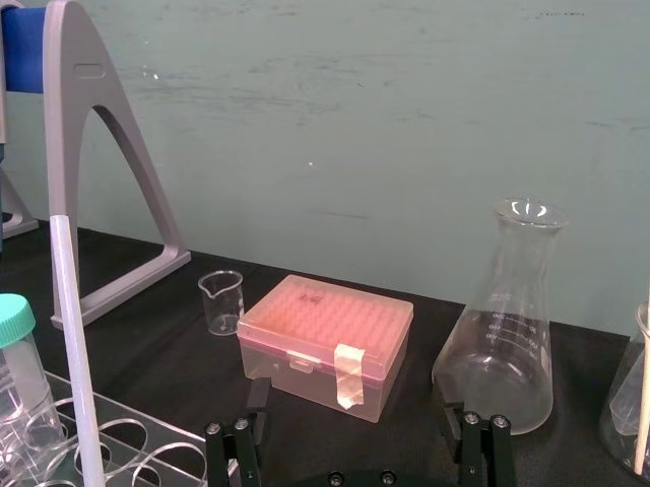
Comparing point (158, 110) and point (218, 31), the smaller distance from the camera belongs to point (218, 31).
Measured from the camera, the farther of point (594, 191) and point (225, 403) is point (594, 191).
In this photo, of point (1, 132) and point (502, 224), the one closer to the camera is point (502, 224).
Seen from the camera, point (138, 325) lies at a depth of 38.1 cm.
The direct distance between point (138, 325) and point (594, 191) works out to 60.2 cm.
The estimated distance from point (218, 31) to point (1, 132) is 41.9 cm.
